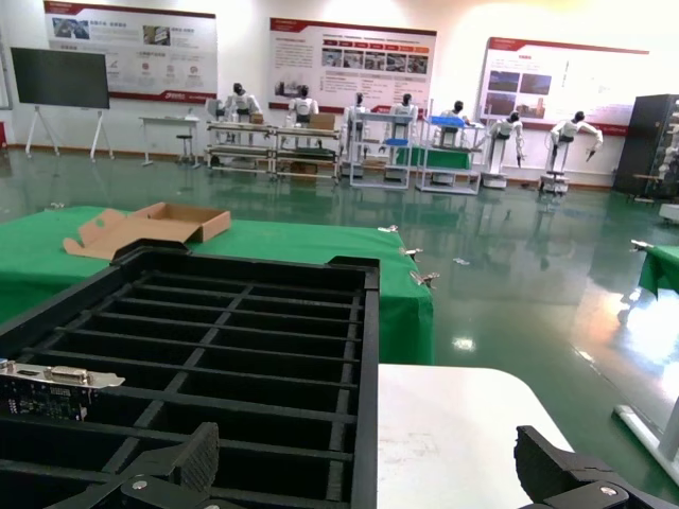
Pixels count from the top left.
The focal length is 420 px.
(1) In this image, is the spot at pixel column 224, row 419 over 20 centimetres away from the camera? True or false?
Solution: True
(2) Who's farther from the camera here, the spot at pixel column 610, row 137 or the spot at pixel column 101, row 344?
Solution: The spot at pixel column 610, row 137 is the more distant one.
(3) Would you say the spot at pixel column 277, row 116 is behind the spot at pixel column 17, row 235, depth-wise, from the camera's view? True or false?
Solution: True
(4) Compared to the spot at pixel column 131, row 349, how much farther from the lens is the spot at pixel column 656, row 374? Round it.
Solution: My estimate is 174 centimetres.
(5) Give an estimate of the distance between the spot at pixel column 101, row 344 and the spot at pixel column 131, row 349. Round it.
Solution: About 3 centimetres.
(6) From the spot at pixel column 656, row 374, how far is the spot at pixel column 610, row 137? Round it.
Solution: Roughly 503 centimetres.
